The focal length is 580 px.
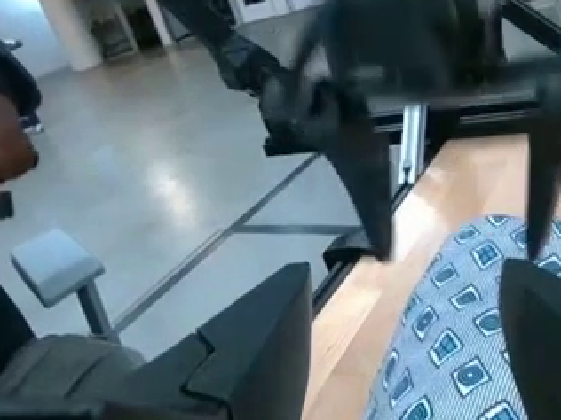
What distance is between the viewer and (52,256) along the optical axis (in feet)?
2.989

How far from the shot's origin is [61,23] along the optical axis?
533.8 cm

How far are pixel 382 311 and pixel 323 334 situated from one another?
47mm

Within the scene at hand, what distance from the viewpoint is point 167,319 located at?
2.118 metres

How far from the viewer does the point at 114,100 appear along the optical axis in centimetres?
554.5

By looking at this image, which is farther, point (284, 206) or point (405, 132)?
point (284, 206)

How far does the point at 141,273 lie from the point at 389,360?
7.587 feet

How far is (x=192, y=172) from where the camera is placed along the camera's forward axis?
350.8cm

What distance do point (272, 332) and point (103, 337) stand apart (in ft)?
3.178

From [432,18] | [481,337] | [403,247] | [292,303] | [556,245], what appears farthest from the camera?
[403,247]

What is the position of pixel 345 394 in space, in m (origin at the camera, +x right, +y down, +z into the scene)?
(0.042, 0.118, 0.369)

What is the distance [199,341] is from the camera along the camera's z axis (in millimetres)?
74

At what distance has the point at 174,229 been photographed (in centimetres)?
283.4

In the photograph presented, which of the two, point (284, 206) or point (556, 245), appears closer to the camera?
point (556, 245)

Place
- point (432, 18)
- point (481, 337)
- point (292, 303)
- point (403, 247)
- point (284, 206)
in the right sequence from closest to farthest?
1. point (292, 303)
2. point (432, 18)
3. point (481, 337)
4. point (403, 247)
5. point (284, 206)

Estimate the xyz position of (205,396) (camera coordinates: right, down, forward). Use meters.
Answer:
(-0.007, 0.019, 0.061)

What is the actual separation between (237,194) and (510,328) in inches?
114.63

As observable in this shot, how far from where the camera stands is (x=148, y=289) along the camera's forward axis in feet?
7.814

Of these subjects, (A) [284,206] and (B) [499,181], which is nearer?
(B) [499,181]

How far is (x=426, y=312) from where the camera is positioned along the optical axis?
1.047 feet

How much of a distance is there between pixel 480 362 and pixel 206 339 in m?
0.226

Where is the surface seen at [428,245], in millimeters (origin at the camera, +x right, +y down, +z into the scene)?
(129, 31, 486)

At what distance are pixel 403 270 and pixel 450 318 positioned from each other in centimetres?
16.2
